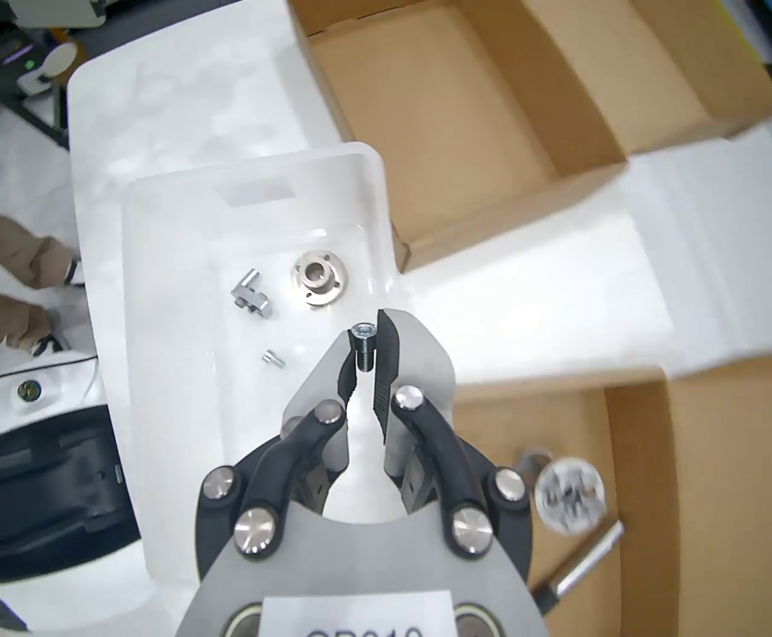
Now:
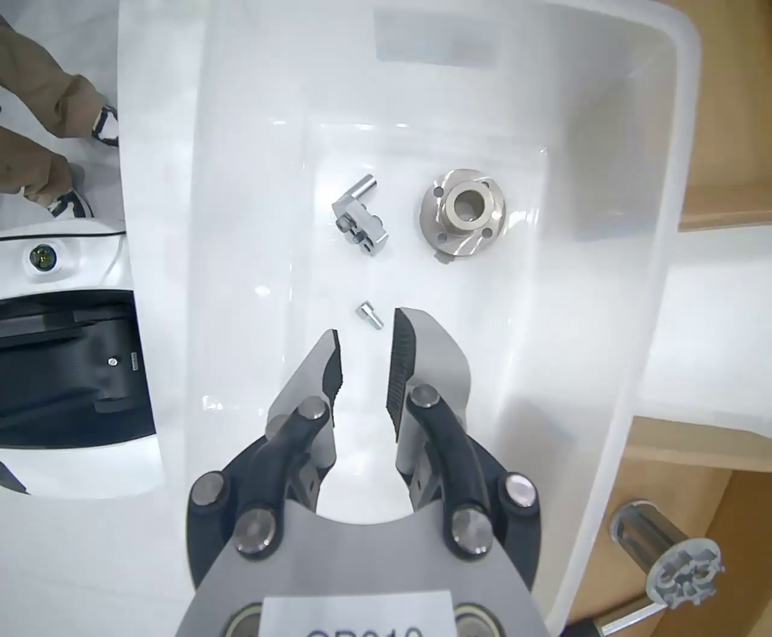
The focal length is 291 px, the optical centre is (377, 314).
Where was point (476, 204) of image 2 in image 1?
[321, 269]
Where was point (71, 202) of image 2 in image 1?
[50, 342]
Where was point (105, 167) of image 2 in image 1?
[78, 308]
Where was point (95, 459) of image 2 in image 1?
[89, 577]
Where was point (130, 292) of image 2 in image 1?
[105, 406]
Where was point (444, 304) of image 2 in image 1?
[323, 339]
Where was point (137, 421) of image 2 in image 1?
[124, 532]
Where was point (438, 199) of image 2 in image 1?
[298, 273]
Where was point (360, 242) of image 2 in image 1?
[254, 312]
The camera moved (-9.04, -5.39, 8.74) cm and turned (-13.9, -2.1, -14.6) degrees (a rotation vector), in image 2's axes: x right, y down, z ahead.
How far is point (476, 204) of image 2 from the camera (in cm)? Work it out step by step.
Match in image 1: (321, 269)
Lens distortion: small
Corrected for the turn = (321, 269) rotated by (13.9, 2.1, 14.6) degrees = (352, 181)
Shift in x = 352 - 476 = -124 px
Pixels from centre = 352 - 377 = -25 px
Depth = (focal length · move right - pixels from centre · move ahead) / shift = (291 · (-9.04) - (-25) · 8.74) / (-124) = (-2630.64 - (-218.5)) / (-124) = -2412.14 / (-124) = 19.5 cm
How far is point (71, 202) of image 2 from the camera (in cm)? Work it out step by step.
Match in image 1: (50, 342)
Lens distortion: too large to triangulate
Depth ≈ 76.6 cm
